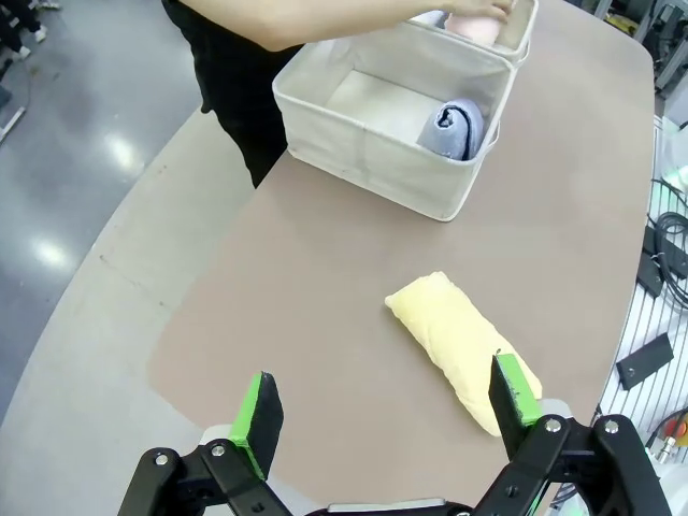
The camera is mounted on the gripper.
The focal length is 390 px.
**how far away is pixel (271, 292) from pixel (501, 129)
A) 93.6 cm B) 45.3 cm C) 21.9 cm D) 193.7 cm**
B) 45.3 cm

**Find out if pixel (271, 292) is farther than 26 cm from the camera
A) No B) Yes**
B) Yes

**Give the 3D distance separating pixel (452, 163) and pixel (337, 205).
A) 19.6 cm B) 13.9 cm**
A) 19.6 cm

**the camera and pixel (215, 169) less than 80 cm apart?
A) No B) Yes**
A) No

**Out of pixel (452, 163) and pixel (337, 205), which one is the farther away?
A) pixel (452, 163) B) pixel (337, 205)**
B) pixel (337, 205)

